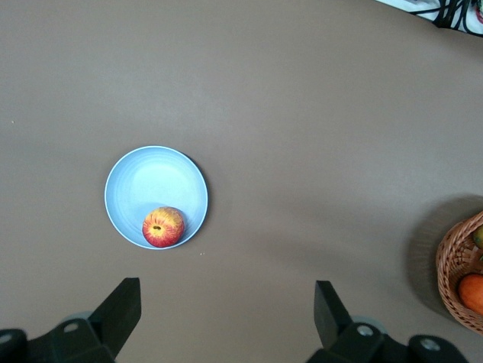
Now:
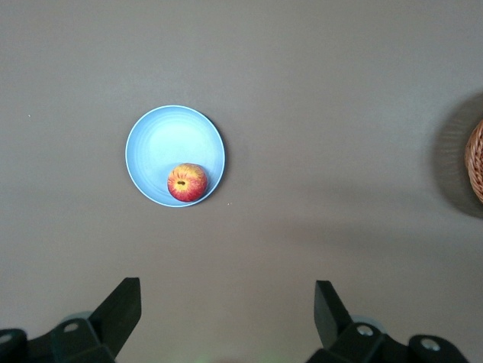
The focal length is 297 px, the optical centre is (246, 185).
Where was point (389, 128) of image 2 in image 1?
[372, 212]
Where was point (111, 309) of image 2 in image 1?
on the gripper
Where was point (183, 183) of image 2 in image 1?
[159, 229]
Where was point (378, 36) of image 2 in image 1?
[377, 124]
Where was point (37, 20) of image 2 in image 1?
[45, 32]
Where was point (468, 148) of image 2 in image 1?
[440, 248]
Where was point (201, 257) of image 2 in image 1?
[162, 303]
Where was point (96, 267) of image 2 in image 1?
[48, 292]
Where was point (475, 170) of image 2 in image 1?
[444, 273]
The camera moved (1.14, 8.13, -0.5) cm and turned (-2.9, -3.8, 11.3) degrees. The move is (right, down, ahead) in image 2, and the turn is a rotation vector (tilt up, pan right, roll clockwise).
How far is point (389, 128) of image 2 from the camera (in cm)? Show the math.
Match in image 1: (372, 212)
Lens distortion: small
Without the rotation = (372, 212) rotated by (2.9, 3.8, -11.3) degrees = (397, 170)
Parallax in y = 170 - 128 = 42 px
Pixels from centre = 170 - 185 = -15 px
Depth = (focal length * move down - pixels from centre * move ahead) / parallax = (297 * 8.13 - (-15) * (-0.5)) / 42 = (2414.61 - 7.5) / 42 = 2407.11 / 42 = 57.3 cm
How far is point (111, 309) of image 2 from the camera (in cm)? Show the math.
Match in image 1: it moves with the camera, so can't triangulate
Depth ≈ 11.9 cm
